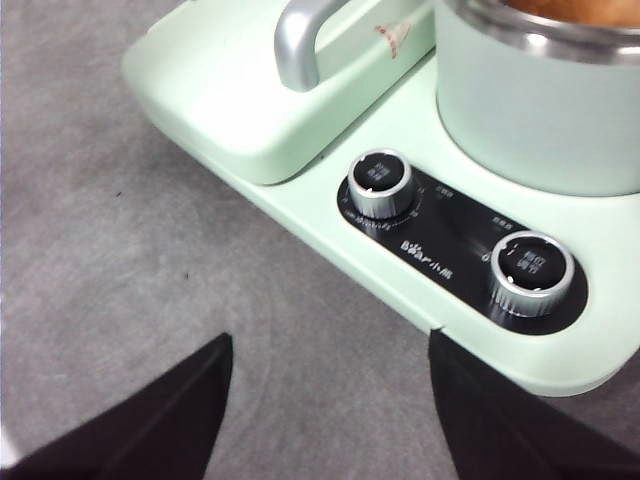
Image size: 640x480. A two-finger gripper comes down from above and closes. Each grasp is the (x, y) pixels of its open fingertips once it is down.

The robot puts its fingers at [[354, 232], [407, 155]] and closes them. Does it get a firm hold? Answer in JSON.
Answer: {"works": false, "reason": "blocked"}

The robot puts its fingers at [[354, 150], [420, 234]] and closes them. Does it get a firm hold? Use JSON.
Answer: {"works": true}

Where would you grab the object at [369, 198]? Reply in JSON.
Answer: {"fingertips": [[342, 164], [424, 222]]}

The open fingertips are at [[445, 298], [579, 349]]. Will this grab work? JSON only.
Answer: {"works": false, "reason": "slips"}

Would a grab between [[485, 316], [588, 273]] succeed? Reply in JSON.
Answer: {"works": true}

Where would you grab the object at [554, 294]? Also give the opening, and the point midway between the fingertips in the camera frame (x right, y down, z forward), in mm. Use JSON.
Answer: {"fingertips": [[464, 258], [594, 303]], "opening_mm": 56, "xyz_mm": [88, 18, 202]}

